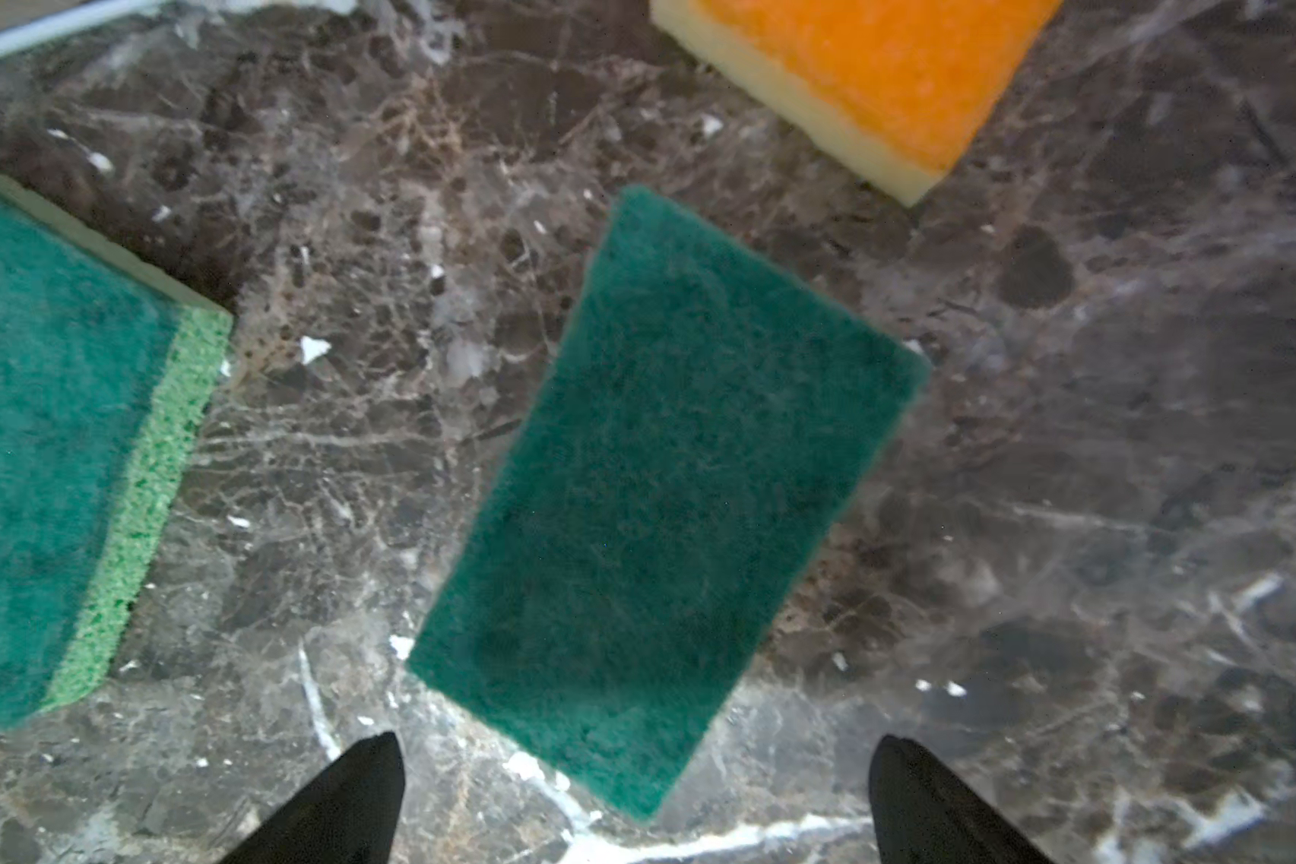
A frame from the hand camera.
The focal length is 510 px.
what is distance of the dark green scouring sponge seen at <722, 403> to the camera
10.7 centimetres

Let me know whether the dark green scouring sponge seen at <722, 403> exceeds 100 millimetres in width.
No

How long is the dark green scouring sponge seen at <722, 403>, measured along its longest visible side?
11.4 centimetres

